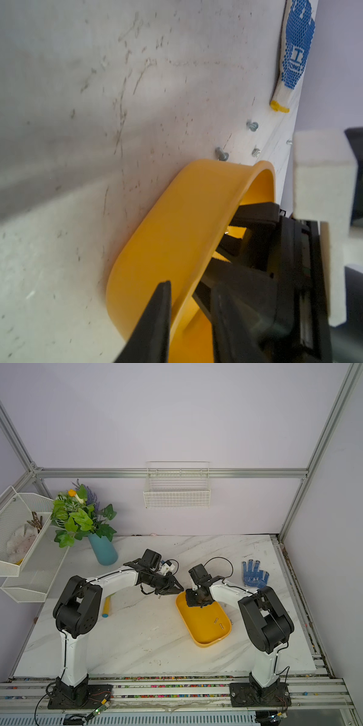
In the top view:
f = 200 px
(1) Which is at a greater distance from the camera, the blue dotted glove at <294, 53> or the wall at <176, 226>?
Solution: The blue dotted glove.
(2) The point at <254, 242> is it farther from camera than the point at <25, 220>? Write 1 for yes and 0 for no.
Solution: 1
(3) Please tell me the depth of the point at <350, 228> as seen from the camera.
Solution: About 7.9 cm.
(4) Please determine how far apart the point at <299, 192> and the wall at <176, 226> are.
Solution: About 7.8 cm.
